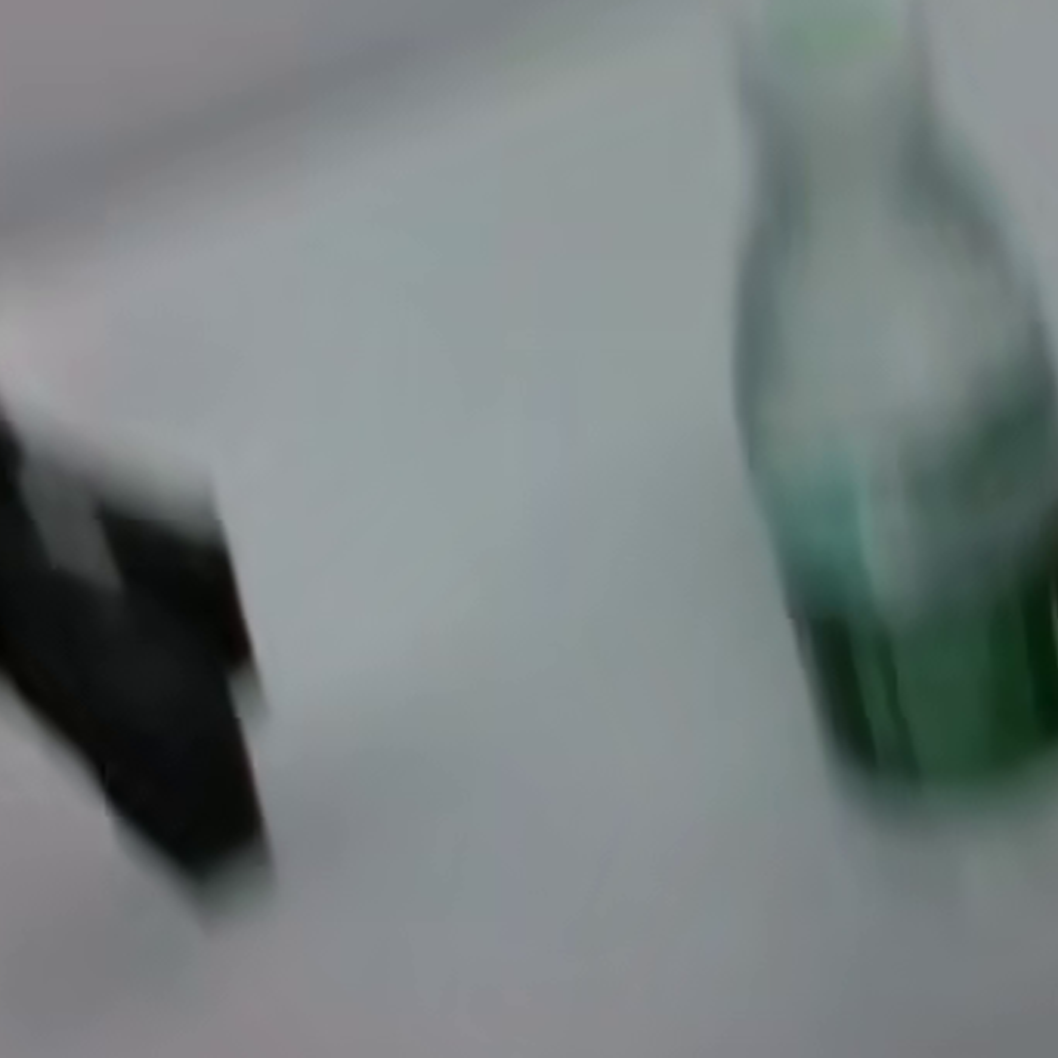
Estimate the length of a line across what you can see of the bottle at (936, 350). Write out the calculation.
Real size ≈ 5.6 cm
Opposite edges: (734, 391), (1046, 328)
Apparent size = √((1046 − 734)² + (391 − 328)²) = 318 px
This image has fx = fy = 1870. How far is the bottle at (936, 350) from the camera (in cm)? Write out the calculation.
Depth = focal length × real size / apparent size = 1870 × 5.6 / 318 = 32.9 cm
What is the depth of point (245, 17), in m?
0.718
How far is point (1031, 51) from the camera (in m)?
0.649
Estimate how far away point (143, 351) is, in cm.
63.2
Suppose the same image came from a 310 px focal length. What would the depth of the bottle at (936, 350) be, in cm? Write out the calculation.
Depth = focal length × real size / apparent size = 310 × 5.6 / 318 = 5.5 cm
